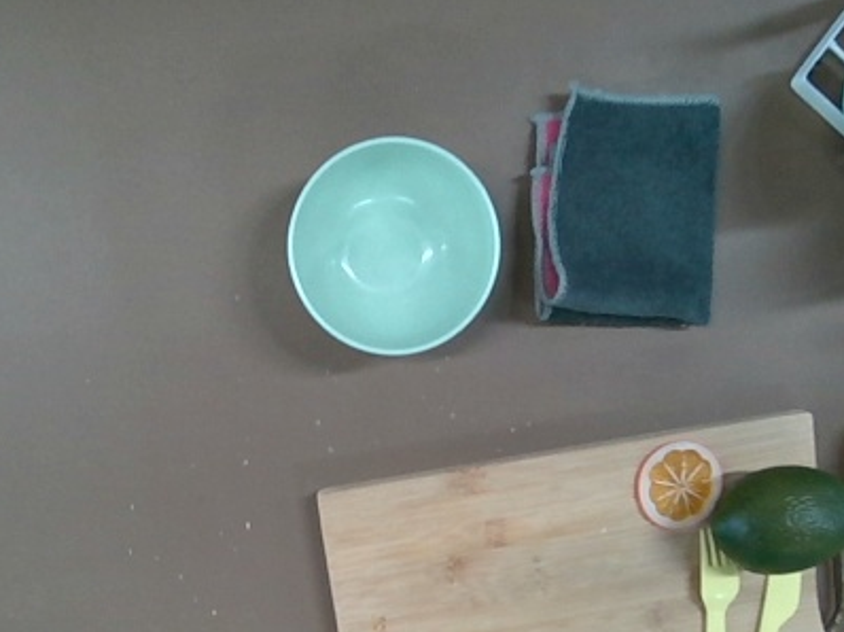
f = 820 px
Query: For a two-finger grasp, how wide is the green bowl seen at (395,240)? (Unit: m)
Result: The green bowl seen at (395,240): about 0.12 m.
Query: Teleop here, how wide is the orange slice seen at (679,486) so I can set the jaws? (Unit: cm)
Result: Approximately 6 cm.
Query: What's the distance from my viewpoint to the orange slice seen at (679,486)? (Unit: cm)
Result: It's roughly 53 cm from the lens.
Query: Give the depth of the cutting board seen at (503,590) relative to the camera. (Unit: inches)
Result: I'd say 21 in.
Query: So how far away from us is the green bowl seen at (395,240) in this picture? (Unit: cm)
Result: I'd say 50 cm.
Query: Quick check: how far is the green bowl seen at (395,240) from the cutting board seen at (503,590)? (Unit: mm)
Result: They're about 234 mm apart.
